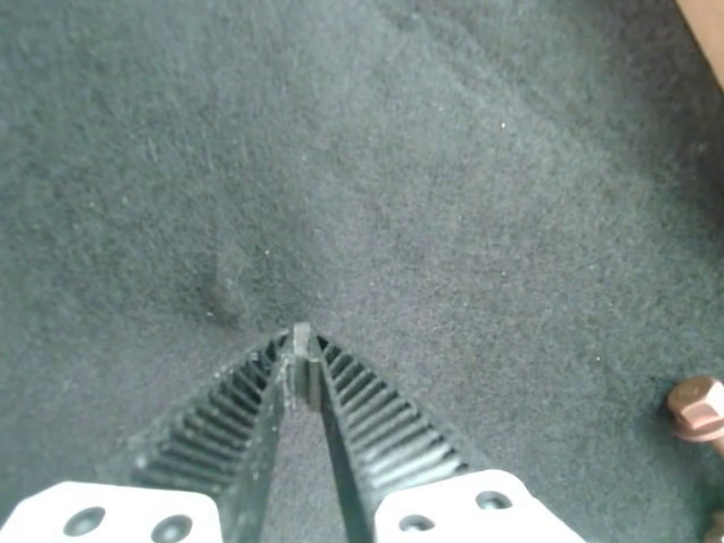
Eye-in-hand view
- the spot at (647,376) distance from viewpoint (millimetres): 151
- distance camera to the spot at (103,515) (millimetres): 73
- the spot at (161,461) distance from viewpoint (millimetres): 83
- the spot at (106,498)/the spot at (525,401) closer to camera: spot at (106,498)
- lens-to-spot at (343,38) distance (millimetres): 139
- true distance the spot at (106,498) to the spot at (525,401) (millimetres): 111
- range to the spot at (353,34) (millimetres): 139
